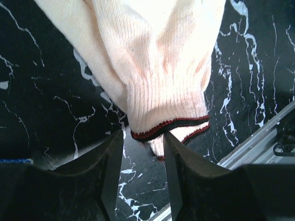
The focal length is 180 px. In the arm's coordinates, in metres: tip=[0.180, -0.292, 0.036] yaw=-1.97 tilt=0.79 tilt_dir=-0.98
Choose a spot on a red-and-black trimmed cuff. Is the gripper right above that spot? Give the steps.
Red-and-black trimmed cuff: at (170, 125)
Going straight down, the gripper lands at: (143, 134)
Gap right in the picture ≈ 0.019 m
Gap up in the picture ≈ 0.009 m
Picture right, in the arm's axes = (cos(yaw), sin(yaw)) = (cos(-1.97), sin(-1.97)) = (-0.389, -0.921)
Picture up, in the arm's axes = (-sin(yaw), cos(yaw)) = (0.921, -0.389)
Move = gap right × picture right + gap up × picture up = 0.019 × (-0.389, -0.921) + 0.009 × (0.921, -0.389) = (0.001, -0.021) m
New position = tip + move = (0.180, -0.292) + (0.001, -0.021) = (0.181, -0.313) m
Length of the move = √(0.001² + (-0.021)²) = 0.021 m
Lined up (within 0.02 m)? 0.021 ≥ 0.02, so no
